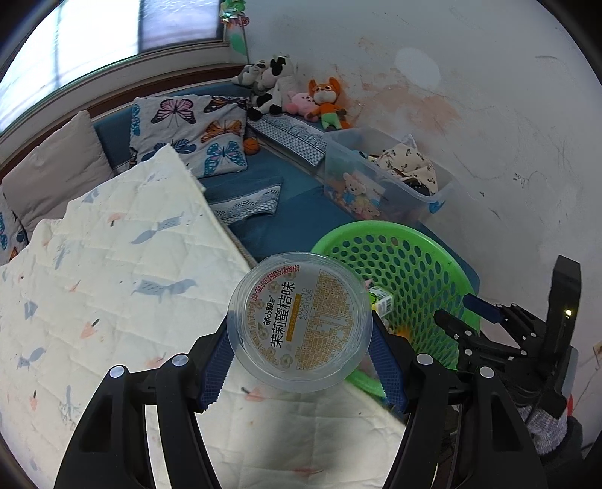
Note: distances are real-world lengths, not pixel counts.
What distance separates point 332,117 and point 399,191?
54.0 centimetres

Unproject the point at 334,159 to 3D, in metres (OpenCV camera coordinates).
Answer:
(0.118, -0.335, 0.754)

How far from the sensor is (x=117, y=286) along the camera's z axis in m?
0.234

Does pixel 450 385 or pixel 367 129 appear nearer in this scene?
pixel 450 385

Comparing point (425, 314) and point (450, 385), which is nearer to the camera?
point (450, 385)

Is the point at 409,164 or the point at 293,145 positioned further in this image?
the point at 293,145

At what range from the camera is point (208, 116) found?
34.97 inches

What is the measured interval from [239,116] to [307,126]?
37.6 centimetres

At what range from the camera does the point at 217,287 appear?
256 millimetres

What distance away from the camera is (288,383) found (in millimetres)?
106

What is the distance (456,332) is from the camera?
6.65 inches

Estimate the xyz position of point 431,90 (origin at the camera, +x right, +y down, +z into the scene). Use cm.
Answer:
(47.1, -59.3, 57.0)

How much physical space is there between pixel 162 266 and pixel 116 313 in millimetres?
91

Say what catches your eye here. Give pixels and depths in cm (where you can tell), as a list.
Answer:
- green basket (406, 263): 38.7 cm
- quilted cream blanket (113, 271): 24.6 cm
- round clear plastic cup (300, 322)

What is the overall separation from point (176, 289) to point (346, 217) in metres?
0.689

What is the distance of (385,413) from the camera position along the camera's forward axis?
0.186 meters

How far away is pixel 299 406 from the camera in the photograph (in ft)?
0.613

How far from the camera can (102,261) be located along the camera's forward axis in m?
0.251
